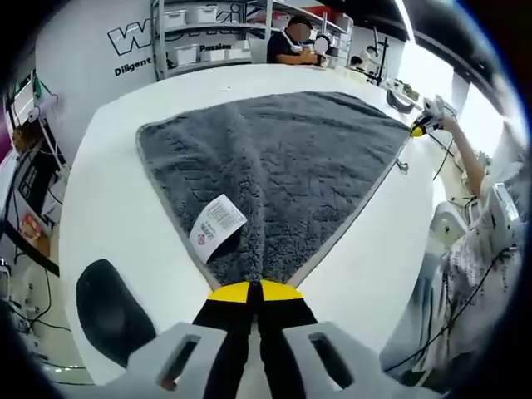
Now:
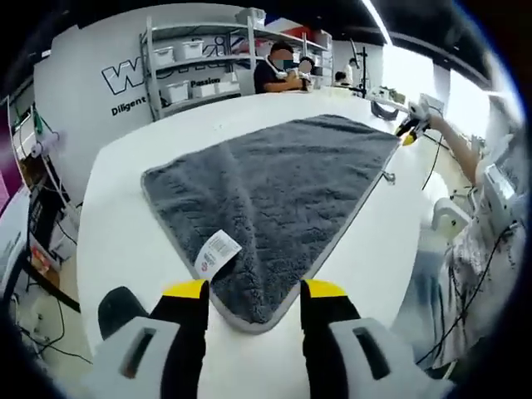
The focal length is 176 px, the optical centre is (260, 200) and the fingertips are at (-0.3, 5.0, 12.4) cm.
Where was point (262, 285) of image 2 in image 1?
[262, 269]
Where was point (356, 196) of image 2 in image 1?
[371, 178]
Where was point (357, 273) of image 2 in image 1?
[365, 263]
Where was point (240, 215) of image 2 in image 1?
[246, 179]
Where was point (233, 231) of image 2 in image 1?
[237, 199]
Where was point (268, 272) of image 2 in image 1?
[270, 251]
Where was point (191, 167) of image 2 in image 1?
[194, 124]
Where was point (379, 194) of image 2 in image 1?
[392, 182]
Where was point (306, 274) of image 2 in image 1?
[313, 257]
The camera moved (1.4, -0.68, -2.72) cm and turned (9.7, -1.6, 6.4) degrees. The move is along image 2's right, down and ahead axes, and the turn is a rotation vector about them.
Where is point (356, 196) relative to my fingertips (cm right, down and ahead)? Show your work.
Match in image 1: (371, 178)
Lens distortion: too large to triangulate
Depth by eye ≈ 23.8 cm
Right of the camera ≈ 14.5 cm
Down from the camera ≈ -0.7 cm
Offset = (right, down, depth) − fingertips = (14.5, -0.7, 23.8) − (-0.3, 5.0, 12.4) = (14.8, -5.7, 11.4) cm
Between the fingers? no
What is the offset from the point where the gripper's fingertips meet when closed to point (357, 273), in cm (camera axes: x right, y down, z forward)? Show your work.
Match in image 1: (365, 263)
Lens distortion: too large to triangulate
Depth by eye ≈ 15.0 cm
Right of the camera ≈ 10.1 cm
Down from the camera ≈ 7.5 cm
Offset = (right, down, depth) − fingertips = (10.1, 7.5, 15.0) − (-0.3, 5.0, 12.4) = (10.4, 2.5, 2.6) cm
Between the fingers? no
